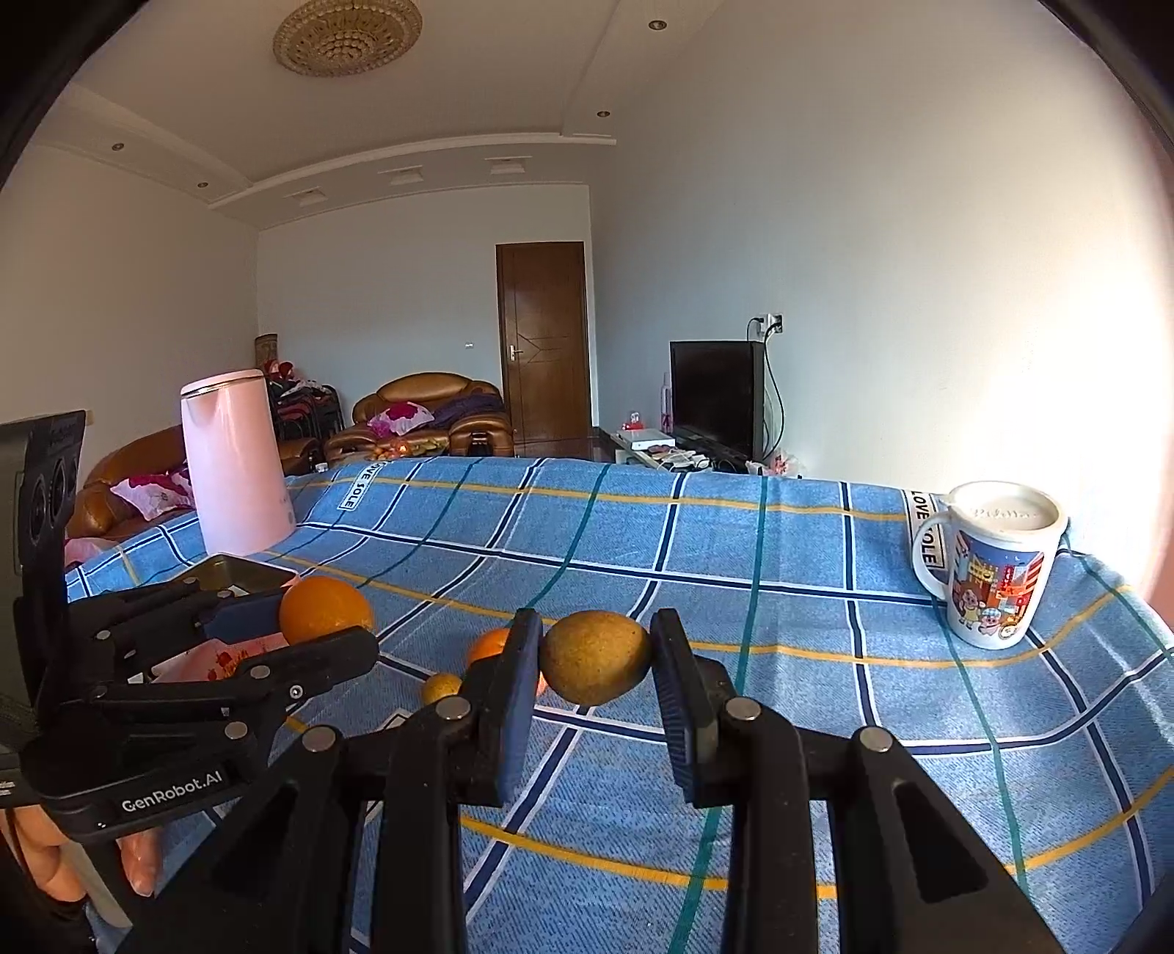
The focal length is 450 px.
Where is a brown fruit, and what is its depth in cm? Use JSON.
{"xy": [593, 654], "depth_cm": 10.4}
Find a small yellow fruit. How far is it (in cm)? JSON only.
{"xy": [442, 684], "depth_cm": 21.6}
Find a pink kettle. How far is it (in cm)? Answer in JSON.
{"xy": [238, 481], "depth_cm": 40.4}
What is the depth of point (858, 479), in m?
1.236
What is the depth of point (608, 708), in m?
0.224
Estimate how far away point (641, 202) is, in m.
2.601
